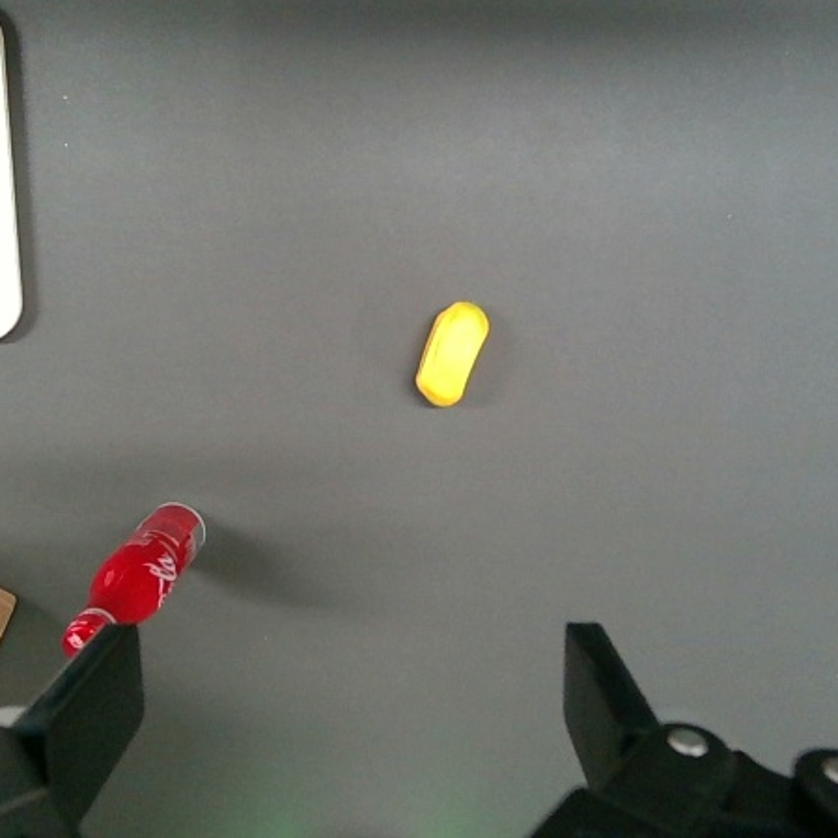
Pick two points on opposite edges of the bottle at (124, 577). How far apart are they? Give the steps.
Real size ~ 5.1 cm
Opposite edges: (106, 561), (157, 607)
Apparent size = sqrt((157 - 106)**2 + (607 - 561)**2) = 69 px
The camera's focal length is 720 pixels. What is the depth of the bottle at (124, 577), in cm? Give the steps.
Depth = focal length * real size / apparent size = 720 * 5.1 / 69 = 53.2 cm
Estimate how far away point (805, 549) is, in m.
0.627
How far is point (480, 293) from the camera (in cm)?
58.6
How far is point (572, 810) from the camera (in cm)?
7.6
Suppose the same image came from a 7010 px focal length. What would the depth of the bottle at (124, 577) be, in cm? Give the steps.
Depth = focal length * real size / apparent size = 7010 * 5.1 / 69 = 518.1 cm
